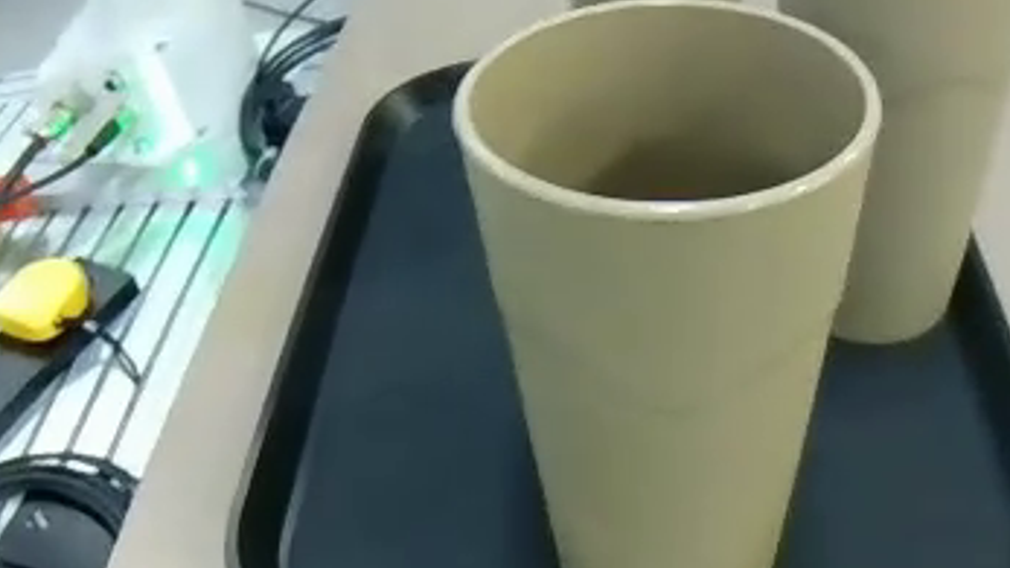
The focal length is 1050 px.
[request] If you stood beside the camera facing the same way as the lens, which side is the placed cup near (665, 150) on, left or right?
1: right
2: left
[reply] 1
[request] When adding a border on one side to centre the placed cup, which side is left without a border, left or right?
1: left
2: right
[reply] 1
